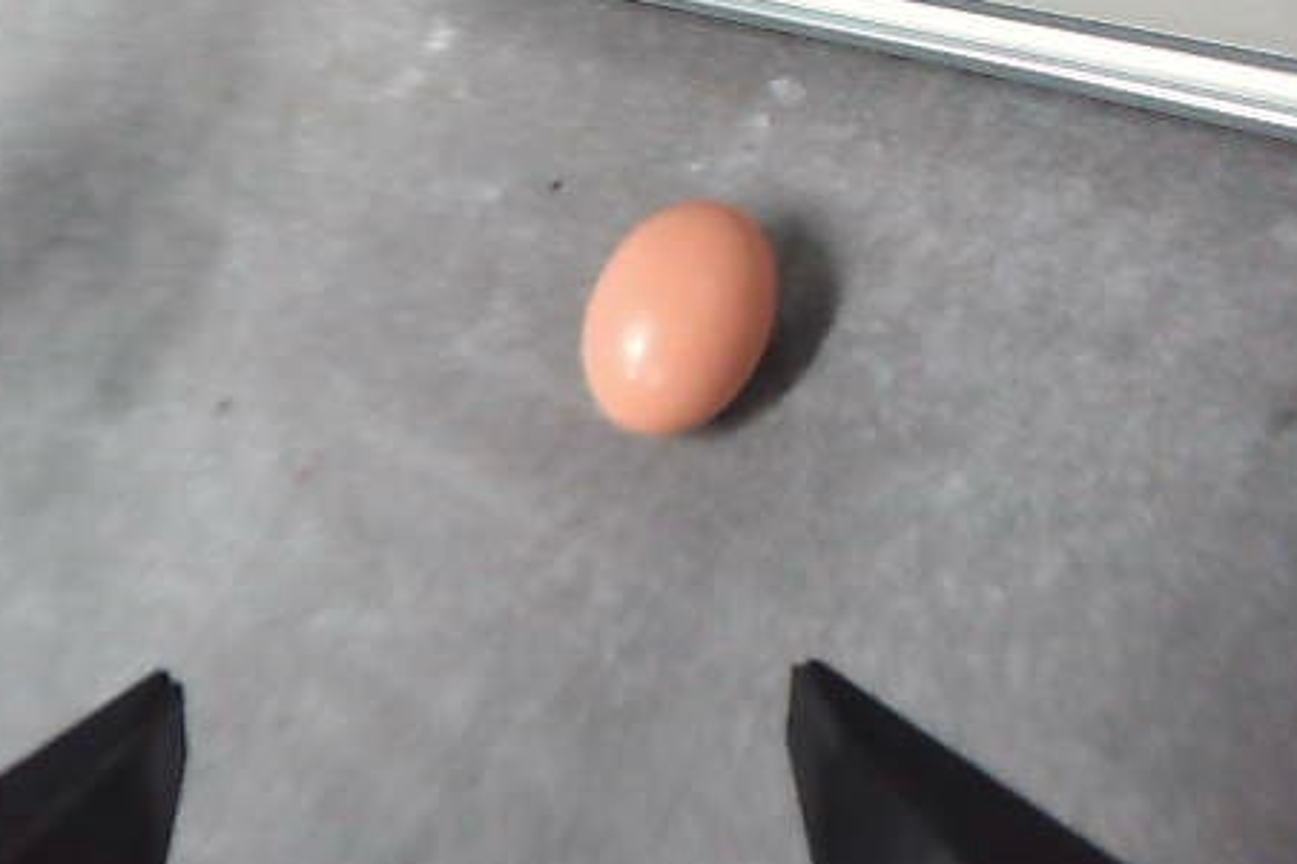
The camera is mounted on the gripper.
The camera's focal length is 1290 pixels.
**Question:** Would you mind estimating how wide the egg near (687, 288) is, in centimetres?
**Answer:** 4.4 centimetres

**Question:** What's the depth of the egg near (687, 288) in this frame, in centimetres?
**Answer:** 29.9 centimetres

